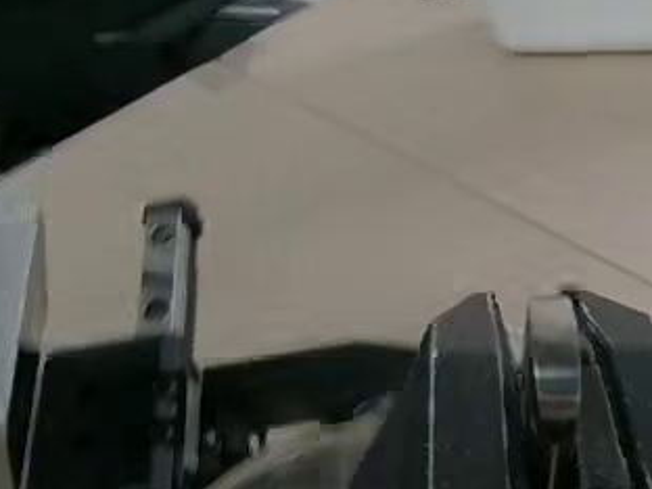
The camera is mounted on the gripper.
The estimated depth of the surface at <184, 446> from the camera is 172 millimetres.
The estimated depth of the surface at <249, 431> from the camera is 191 millimetres.
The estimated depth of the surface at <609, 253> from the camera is 312 millimetres.
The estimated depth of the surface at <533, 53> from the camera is 460 millimetres.
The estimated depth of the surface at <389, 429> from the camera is 70 millimetres.
